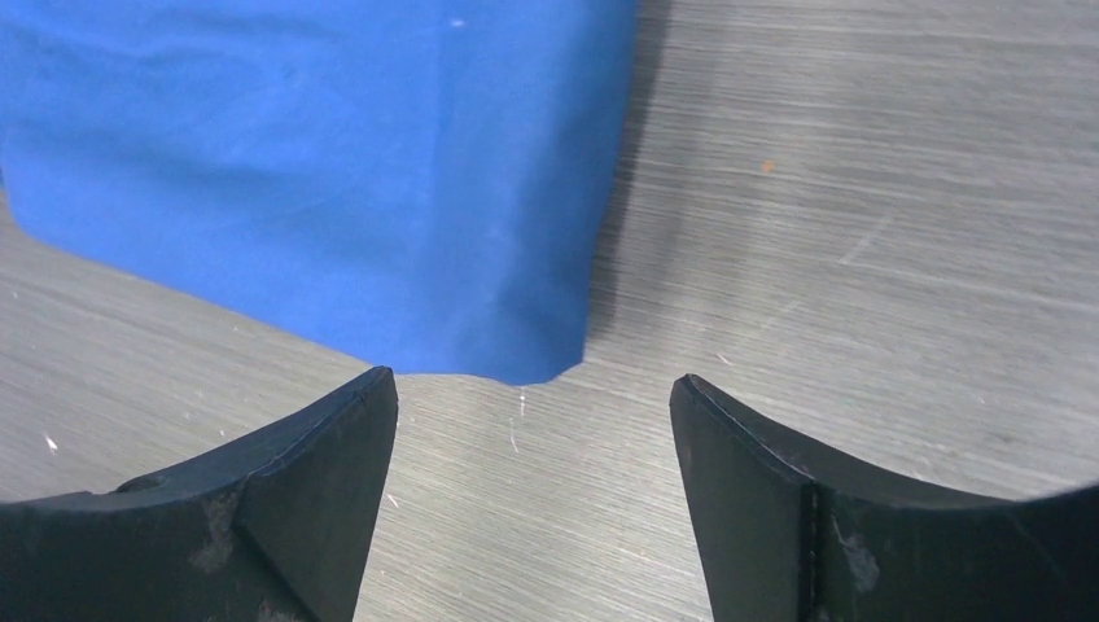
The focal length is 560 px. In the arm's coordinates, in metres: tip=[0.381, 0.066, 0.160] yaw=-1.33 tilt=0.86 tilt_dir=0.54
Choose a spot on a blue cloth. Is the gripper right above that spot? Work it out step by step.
Blue cloth: pixel (329, 161)
Spot straight below the gripper: (627, 335)
Offset right in the image ≈ -0.126 m
Offset up in the image ≈ 0.083 m
Image right, in the arm's axes = (cos(yaw), sin(yaw)) = (cos(-1.33), sin(-1.33)) = (0.238, -0.971)
Image up, in the arm's axes = (-sin(yaw), cos(yaw)) = (0.971, 0.238)
Move = offset right × image right + offset up × image up = -0.126 × (0.238, -0.971) + 0.083 × (0.971, 0.238) = (0.051, 0.142) m
Target = tip + move = (0.381, 0.066) + (0.051, 0.142) = (0.432, 0.208) m
Distance to move = √(0.051² + 0.142²) = 0.151 m
Lined up (within 0.02 m)? 0.151 ≥ 0.02, so no
